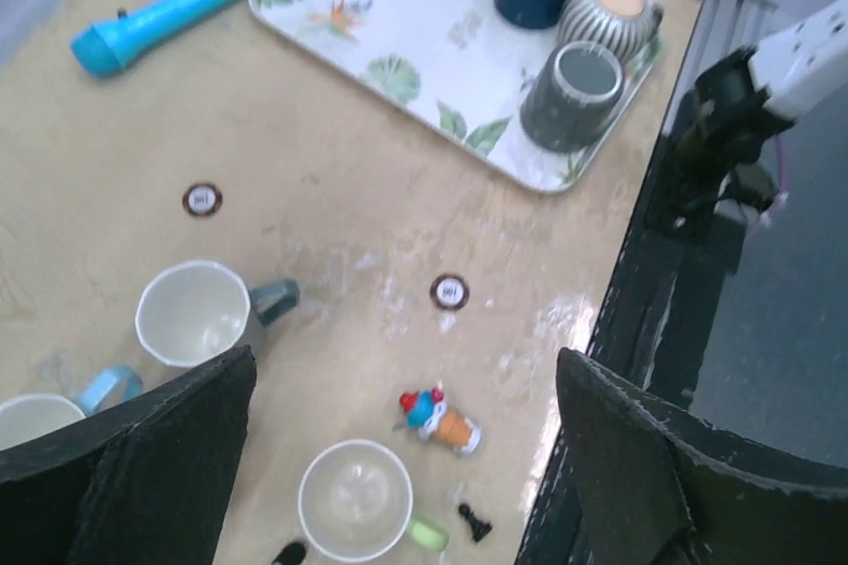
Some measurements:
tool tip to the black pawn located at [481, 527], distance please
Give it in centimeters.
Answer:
36.5 centimetres
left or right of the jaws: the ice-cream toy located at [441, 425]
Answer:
right
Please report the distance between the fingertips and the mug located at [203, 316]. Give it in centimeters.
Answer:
31.8 centimetres
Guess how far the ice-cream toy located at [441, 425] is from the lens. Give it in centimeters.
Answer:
46.2 centimetres
